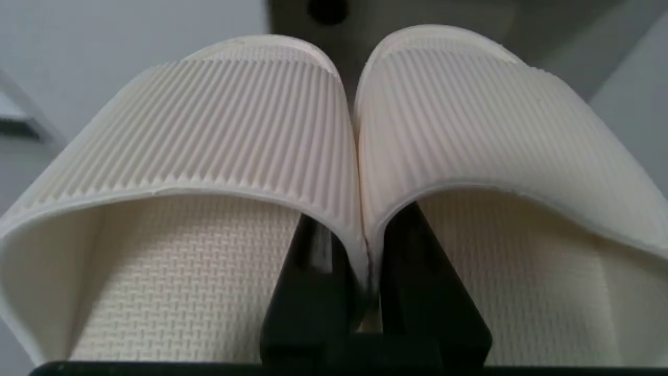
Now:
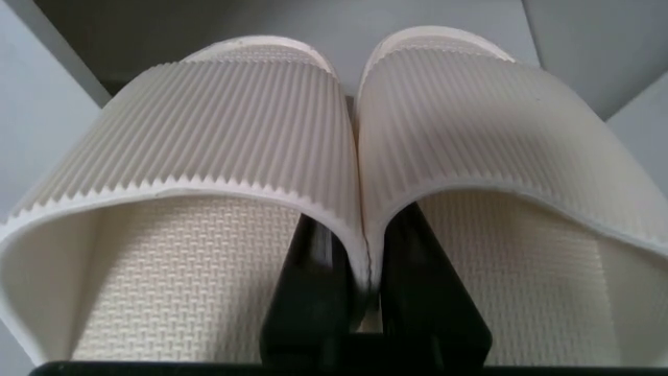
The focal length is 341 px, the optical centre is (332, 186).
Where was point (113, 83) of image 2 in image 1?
hidden
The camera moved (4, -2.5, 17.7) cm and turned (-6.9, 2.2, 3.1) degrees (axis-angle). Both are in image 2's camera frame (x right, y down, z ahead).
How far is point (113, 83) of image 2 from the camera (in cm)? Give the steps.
Match in image 1: hidden, so can't triangulate
Depth: about 28.6 cm
